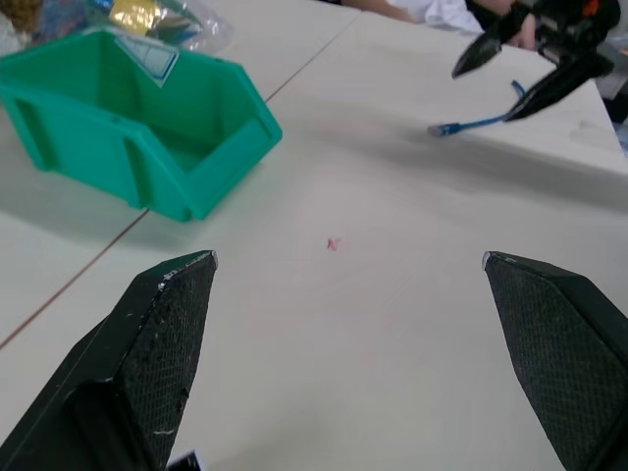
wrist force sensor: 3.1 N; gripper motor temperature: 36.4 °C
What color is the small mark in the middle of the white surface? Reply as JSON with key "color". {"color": "red"}
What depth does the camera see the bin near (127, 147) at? about 23.5cm
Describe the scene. A white work surface is seen between two dark, textured gripper fingers. A green plastic container sits on the left near some clear plastic bags, and another black gripper is at the upper right near a blue cable. Part of a person is visible in the background.
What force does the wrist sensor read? The wrist force sensor reads 3.1 N.
